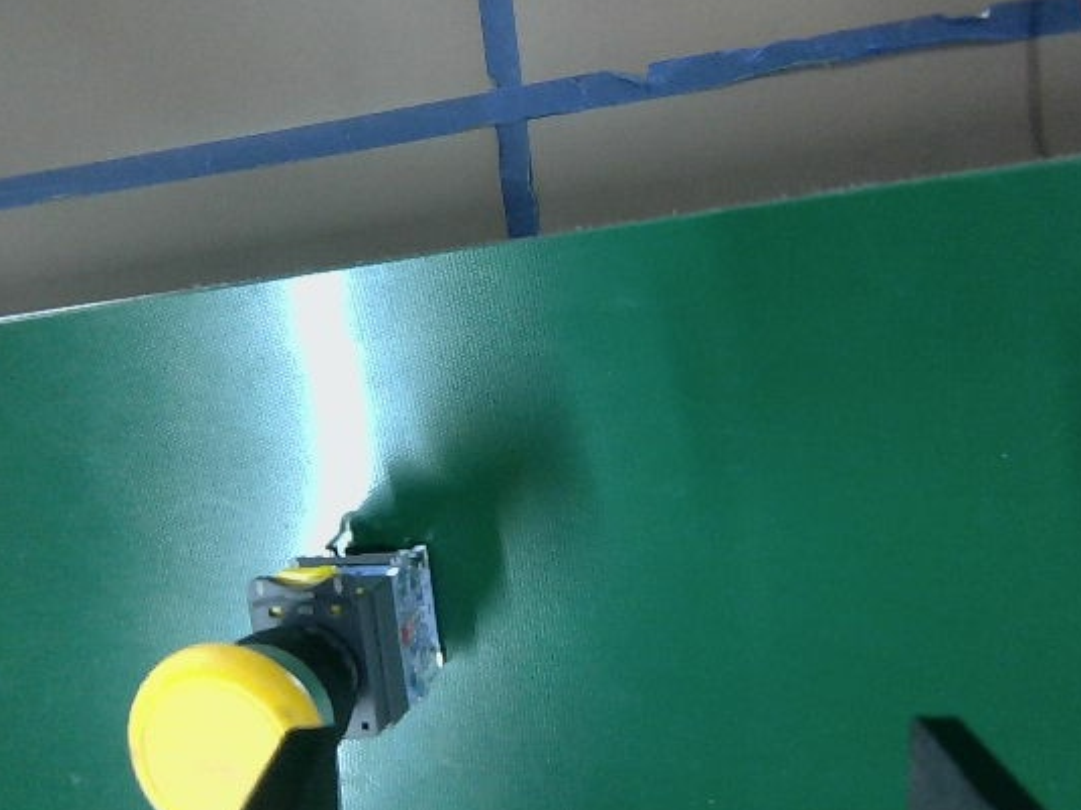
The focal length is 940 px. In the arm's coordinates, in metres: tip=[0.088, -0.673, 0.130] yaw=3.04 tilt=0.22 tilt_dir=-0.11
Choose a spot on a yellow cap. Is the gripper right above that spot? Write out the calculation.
Yellow cap: pixel (213, 712)
Going straight down, the gripper lands at: (656, 619)
Gap right in the picture ≈ -0.081 m
Gap up in the picture ≈ -0.004 m
Picture right, in the arm's axes = (cos(yaw), sin(yaw)) = (cos(3.04), sin(3.04)) = (-0.995, 0.101)
Picture up, in the arm's axes = (-sin(yaw), cos(yaw)) = (-0.101, -0.995)
Move = gap right × picture right + gap up × picture up = -0.081 × (-0.995, 0.101) + (-0.004) × (-0.101, -0.995) = (0.081, -0.004) m
Target = tip + move = (0.088, -0.673) + (0.081, -0.004) = (0.169, -0.677) m
Distance to move = √(0.081² + (-0.004)²) = 0.081 m
Lined up (within 0.02 m)? 0.081 ≥ 0.02, so no
